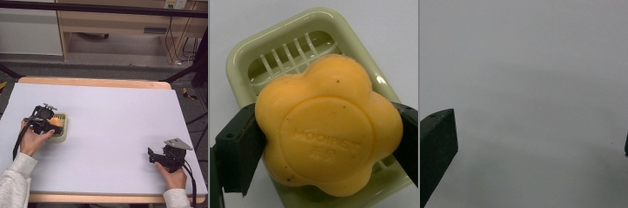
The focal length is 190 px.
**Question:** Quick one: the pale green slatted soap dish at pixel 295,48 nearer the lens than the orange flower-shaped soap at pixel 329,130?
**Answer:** no

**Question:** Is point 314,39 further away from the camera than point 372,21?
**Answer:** no

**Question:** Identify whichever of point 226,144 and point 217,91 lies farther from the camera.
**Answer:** point 217,91

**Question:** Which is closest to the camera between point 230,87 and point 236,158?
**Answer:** point 236,158

